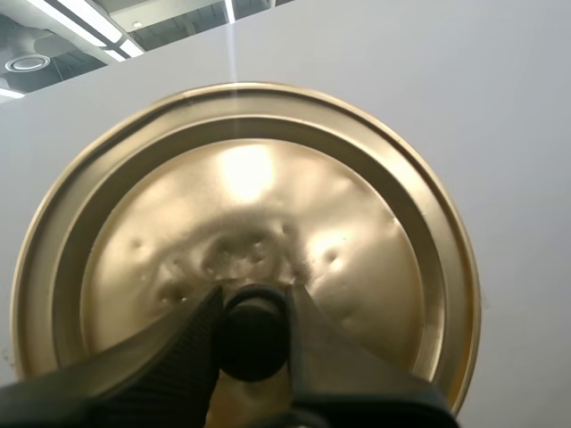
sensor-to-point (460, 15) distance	11.9 inches
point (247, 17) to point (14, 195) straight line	9.4 inches
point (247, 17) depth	11.5 inches
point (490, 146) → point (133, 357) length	12.0 inches
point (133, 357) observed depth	2.9 inches
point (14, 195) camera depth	10.7 inches
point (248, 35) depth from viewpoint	11.4 inches
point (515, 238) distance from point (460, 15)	7.9 inches
